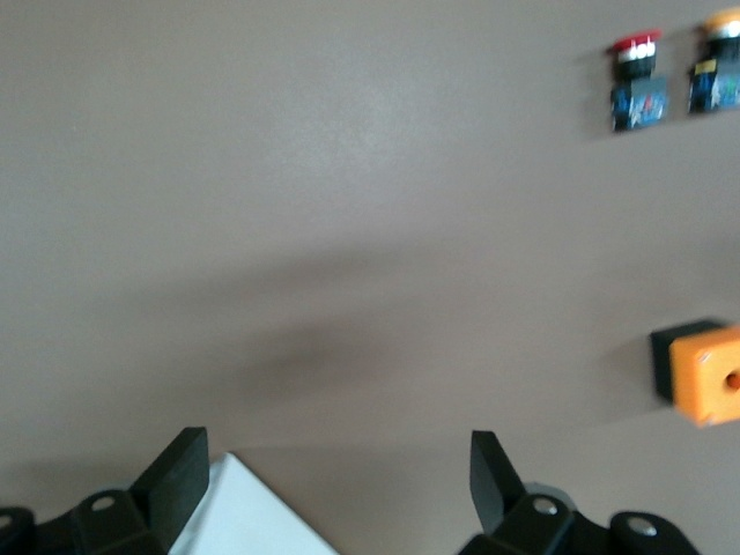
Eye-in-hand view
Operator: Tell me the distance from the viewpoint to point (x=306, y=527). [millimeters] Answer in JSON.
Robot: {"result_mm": 472}
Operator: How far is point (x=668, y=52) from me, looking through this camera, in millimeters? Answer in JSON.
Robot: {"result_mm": 419}
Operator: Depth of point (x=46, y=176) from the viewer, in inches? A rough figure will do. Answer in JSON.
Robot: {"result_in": 15}
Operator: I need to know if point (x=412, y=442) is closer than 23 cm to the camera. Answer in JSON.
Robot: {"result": false}
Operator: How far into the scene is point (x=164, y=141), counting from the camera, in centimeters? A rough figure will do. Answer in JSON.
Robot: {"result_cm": 39}
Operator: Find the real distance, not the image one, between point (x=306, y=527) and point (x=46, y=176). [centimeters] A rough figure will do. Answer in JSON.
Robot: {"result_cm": 42}
